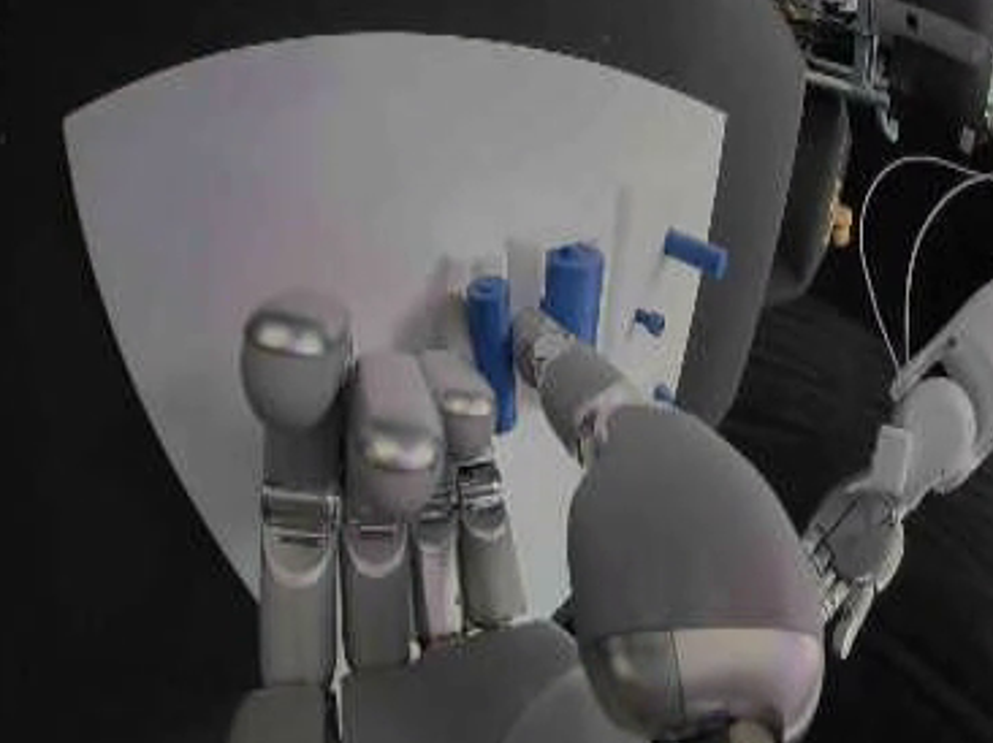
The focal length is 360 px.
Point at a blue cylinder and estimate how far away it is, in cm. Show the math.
Position in the image: (576, 283)
Endpoints: (545, 288), (602, 294)
Size in the image = sqrt((602 - 545)^2 + (294 - 288)^2) = 57 px
Actual size ≈ 2.4 cm
Depth = focal length * actual size / size in the image = 360 * 2.4 / 57 = 15.2 cm
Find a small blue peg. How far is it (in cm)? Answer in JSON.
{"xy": [693, 253], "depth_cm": 21.1}
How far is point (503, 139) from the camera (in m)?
0.126
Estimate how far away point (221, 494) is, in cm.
9.8
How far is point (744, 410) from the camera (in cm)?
141.1
